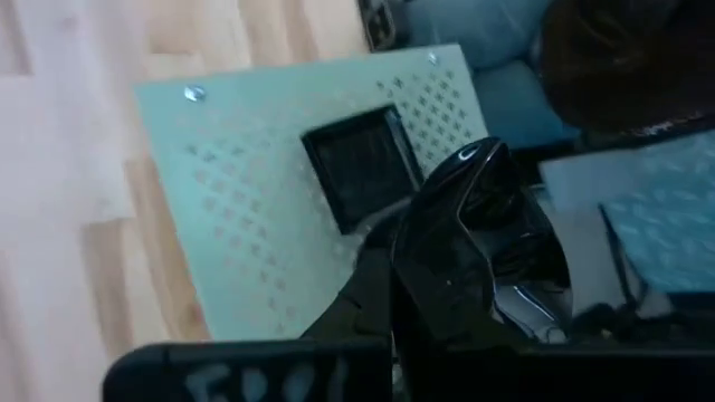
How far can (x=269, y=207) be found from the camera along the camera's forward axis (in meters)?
0.207

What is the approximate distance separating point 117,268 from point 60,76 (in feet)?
0.549

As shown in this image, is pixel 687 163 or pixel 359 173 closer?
pixel 359 173

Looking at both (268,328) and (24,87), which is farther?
(24,87)

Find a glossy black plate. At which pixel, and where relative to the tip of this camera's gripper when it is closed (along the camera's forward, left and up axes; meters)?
(480, 262), offset (0.017, -0.032, -0.002)

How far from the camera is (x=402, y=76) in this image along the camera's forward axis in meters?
0.258

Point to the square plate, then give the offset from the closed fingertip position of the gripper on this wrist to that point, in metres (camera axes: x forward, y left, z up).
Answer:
[363,168], offset (0.109, 0.008, 0.041)

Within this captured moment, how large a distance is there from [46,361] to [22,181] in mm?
140

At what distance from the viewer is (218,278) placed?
0.629 ft

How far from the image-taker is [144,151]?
31.9 cm

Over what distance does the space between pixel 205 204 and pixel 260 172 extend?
0.115 feet

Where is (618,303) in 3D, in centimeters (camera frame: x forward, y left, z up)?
(195.8, -140.8, -54.1)

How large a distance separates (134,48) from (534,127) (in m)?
0.636

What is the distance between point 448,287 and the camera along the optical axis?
8.1cm

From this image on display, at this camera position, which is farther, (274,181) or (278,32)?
(278,32)

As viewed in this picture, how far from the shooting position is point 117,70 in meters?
0.316

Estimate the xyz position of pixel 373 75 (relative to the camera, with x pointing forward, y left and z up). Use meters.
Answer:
(0.248, -0.009, 0.088)

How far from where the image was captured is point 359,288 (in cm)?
7.9

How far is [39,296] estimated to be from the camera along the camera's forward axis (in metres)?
0.277

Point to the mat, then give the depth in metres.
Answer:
[246, 223], 0.201 metres
